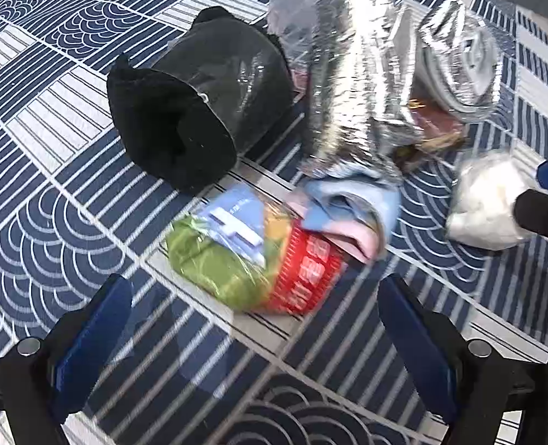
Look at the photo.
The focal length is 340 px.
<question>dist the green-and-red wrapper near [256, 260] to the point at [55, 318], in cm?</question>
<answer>about 9.7 cm</answer>
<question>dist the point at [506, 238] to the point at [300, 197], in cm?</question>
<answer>about 11.0 cm</answer>
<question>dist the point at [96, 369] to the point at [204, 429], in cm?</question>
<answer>about 6.0 cm</answer>
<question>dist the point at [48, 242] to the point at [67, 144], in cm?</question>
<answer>about 6.3 cm</answer>
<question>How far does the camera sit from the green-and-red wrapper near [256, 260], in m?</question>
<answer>about 0.131 m</answer>
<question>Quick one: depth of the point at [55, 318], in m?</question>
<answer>about 0.126 m</answer>
